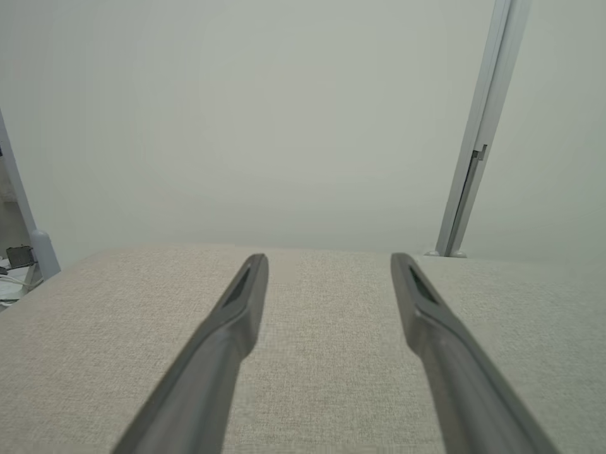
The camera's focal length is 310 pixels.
Work out how far the spot at (301, 295) is from the camera's viewpoint. Measure in centimeters. Just the number. Answer: 34.6
Not the pixel distance, the real one: how far is the spot at (526, 233) from the spot at (603, 227) in centimeters? Just the number. Answer: 19.1
The spot at (548, 111) — depth in centimeters? Just the number. Answer: 56.3
